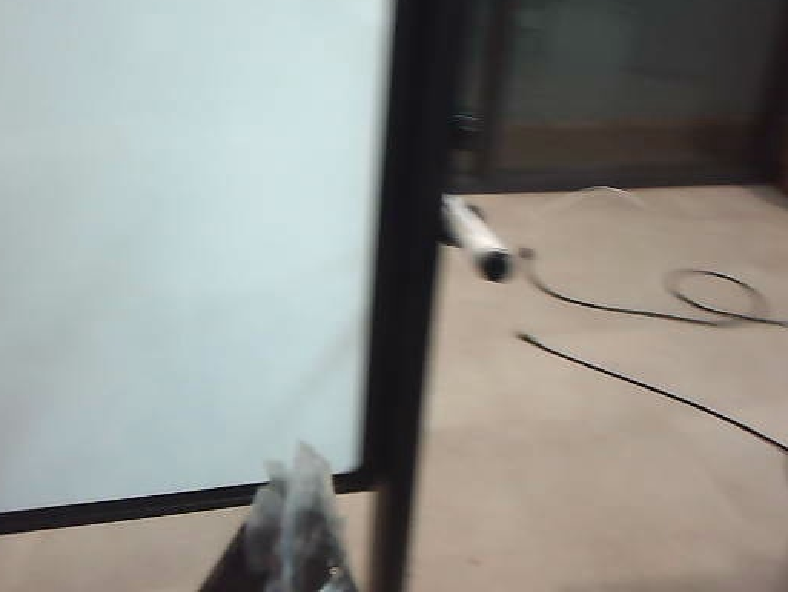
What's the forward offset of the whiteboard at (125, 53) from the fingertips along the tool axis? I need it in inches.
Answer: 9 inches
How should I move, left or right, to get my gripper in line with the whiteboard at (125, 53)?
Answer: Left
